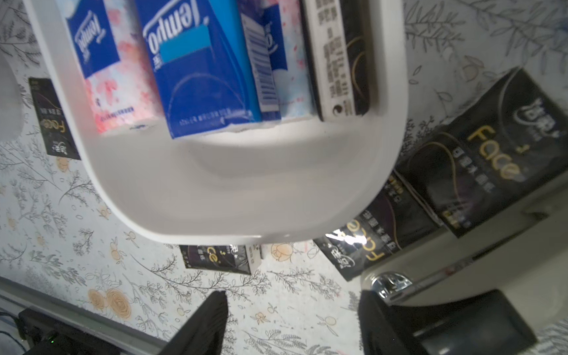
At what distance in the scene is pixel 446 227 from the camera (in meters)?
0.112

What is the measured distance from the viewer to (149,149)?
14.9 centimetres

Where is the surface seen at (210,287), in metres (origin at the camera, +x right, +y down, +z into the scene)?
(-0.070, 0.098, 0.215)

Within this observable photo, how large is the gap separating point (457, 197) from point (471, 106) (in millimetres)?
40

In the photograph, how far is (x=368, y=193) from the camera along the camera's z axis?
79 millimetres

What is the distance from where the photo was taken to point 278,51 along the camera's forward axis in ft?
0.345

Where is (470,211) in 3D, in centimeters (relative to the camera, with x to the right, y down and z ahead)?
(9.1, 1.6, 10.5)

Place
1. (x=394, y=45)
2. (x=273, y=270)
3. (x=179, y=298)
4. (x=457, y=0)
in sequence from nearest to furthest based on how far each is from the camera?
(x=394, y=45)
(x=457, y=0)
(x=273, y=270)
(x=179, y=298)

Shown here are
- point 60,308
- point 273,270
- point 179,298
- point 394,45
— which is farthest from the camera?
point 60,308

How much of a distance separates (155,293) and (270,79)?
9.90 inches

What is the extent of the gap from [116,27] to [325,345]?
0.237 meters

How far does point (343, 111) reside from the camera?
0.089m

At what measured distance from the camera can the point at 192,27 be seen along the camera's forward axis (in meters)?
0.089

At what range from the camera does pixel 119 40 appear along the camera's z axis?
0.102 meters

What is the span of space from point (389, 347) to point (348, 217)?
0.040 m

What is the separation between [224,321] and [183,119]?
8.5cm

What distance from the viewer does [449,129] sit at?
10.2 centimetres

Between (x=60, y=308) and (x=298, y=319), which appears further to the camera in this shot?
(x=60, y=308)

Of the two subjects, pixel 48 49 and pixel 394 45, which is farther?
pixel 48 49

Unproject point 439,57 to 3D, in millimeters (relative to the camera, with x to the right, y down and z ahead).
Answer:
(82, -59, 113)

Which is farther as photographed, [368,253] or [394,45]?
[368,253]

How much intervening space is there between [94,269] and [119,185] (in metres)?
0.219

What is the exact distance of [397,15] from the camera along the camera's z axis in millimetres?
63
